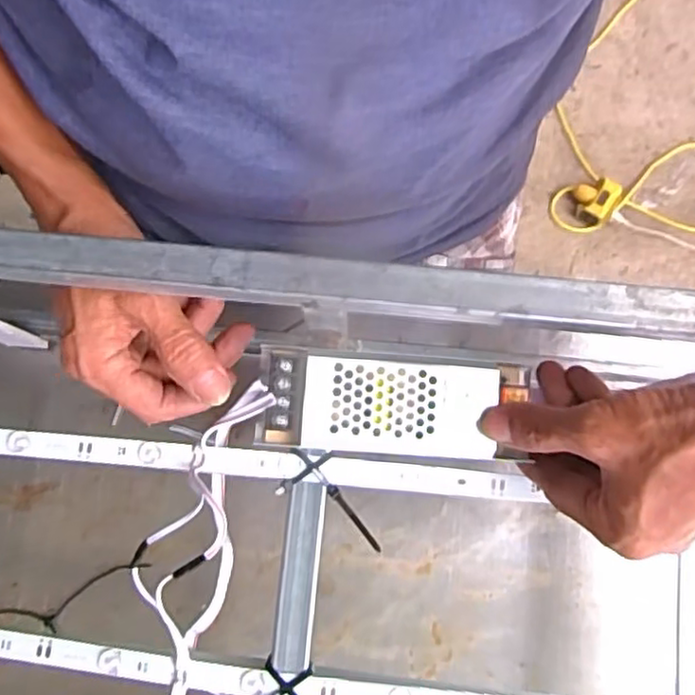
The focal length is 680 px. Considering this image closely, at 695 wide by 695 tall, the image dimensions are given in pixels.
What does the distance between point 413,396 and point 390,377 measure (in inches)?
0.61

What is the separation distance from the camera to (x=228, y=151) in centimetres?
29.0

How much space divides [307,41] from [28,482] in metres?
0.374

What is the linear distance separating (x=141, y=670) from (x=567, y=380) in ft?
0.897

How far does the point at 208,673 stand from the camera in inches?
13.82

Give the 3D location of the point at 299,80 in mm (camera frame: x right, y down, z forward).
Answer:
(-19, -105, 265)

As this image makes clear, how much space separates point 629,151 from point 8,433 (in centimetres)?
129.7

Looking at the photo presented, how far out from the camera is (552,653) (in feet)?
1.505

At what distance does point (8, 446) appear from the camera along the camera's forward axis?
37.9cm

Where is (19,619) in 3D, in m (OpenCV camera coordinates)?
(-0.224, 0.186, 0.463)

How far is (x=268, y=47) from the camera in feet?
0.854

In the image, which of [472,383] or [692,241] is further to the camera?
[692,241]

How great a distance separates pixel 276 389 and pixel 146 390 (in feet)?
0.219

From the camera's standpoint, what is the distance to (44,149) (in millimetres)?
341

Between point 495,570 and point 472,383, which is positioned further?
point 495,570

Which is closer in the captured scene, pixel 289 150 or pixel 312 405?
pixel 289 150

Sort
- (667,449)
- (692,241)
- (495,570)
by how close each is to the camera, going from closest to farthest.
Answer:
(667,449)
(495,570)
(692,241)

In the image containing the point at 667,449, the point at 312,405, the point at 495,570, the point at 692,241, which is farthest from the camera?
the point at 692,241

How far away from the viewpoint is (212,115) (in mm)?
281

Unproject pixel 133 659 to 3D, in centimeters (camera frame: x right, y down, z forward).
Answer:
(-11.3, 16.4, 35.7)

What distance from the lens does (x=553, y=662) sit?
45.8 centimetres

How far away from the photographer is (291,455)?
36.8 centimetres

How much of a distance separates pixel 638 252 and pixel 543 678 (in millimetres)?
1037
